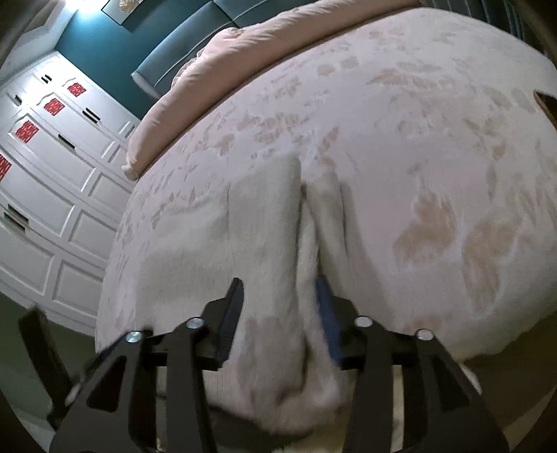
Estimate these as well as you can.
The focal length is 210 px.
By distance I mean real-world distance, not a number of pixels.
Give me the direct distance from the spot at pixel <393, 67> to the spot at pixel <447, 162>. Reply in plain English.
My estimate is 10.0 inches.

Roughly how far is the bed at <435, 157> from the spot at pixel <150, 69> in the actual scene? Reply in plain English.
About 82.6 inches.

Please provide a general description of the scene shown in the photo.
The photo shows a tilted view of a bed covered with a pale, patterned sheet, on which a greyish piece of fabric or clothing is laid out. A black gripper is visible at the bottom edge of the photo. White cabinets with red decorations and a teal wall appear in the background.

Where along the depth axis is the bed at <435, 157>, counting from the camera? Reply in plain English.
6.3 inches from the camera.

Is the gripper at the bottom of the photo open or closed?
It is open.

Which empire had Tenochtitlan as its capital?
The Aztec Empire

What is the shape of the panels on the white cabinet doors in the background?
The panels on the cabinet doors are rectangular.

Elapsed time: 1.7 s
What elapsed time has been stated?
1.7 s

